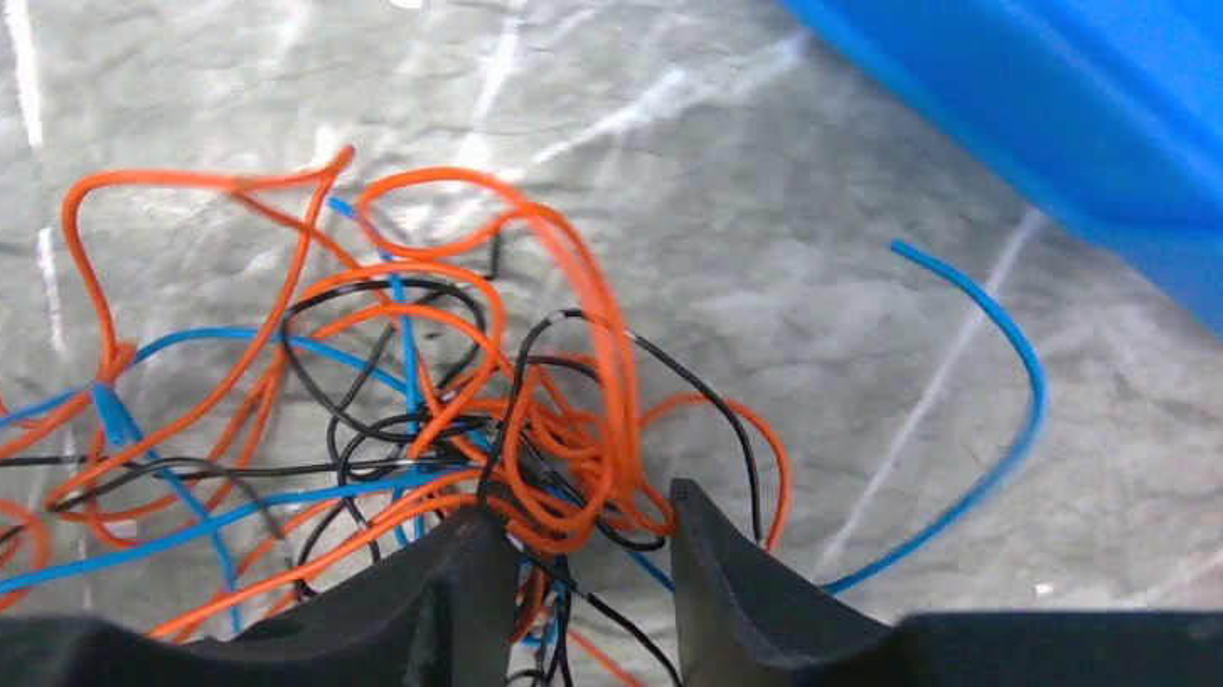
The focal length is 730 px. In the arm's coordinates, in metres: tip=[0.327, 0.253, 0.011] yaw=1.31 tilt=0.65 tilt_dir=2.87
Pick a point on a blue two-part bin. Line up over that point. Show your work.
Blue two-part bin: pixel (1136, 105)
Where the gripper would land: (593, 492)
Gap right in the image ≈ 0.067 m
Gap up in the image ≈ 0.068 m
Image right, in the arm's axes = (cos(yaw), sin(yaw)) = (cos(1.31), sin(1.31)) = (0.258, 0.966)
Image up, in the arm's axes = (-sin(yaw), cos(yaw)) = (-0.966, 0.258)
Move = gap right × image right + gap up × image up = 0.067 × (0.258, 0.966) + 0.068 × (-0.966, 0.258) = (-0.048, 0.082) m
New position = tip + move = (0.327, 0.253) + (-0.048, 0.082) = (0.279, 0.335) m
Distance to move = √((-0.048)² + 0.082²) = 0.095 m
Lined up to begin with (within 0.02 m)? 0.095 ≥ 0.02, so no
